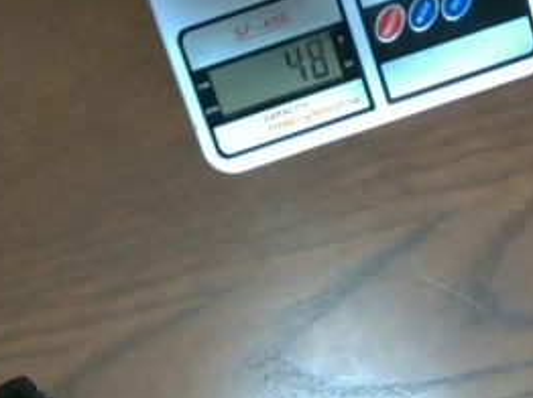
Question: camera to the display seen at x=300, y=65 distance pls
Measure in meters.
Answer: approximately 0.270 m

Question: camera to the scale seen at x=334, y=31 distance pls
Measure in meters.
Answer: approximately 0.268 m

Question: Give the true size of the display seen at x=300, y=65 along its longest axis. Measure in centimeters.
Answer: approximately 5.1 cm

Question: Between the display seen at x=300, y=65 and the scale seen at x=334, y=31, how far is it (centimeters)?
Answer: approximately 2.0 cm

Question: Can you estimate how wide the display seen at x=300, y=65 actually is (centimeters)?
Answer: approximately 2.0 cm

